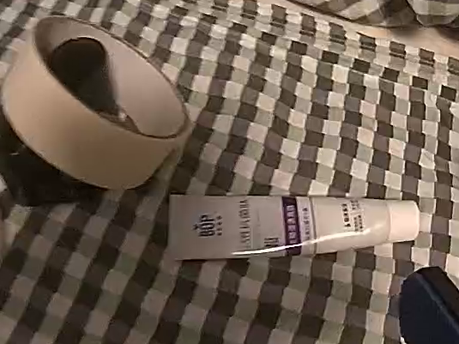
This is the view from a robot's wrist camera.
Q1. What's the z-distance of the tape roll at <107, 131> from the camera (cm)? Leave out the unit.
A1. 20.1

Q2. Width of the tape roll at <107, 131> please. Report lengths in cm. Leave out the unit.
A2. 7.6

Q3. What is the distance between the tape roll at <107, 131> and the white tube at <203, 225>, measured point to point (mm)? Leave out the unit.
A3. 67

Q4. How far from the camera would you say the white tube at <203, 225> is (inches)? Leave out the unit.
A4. 9.3

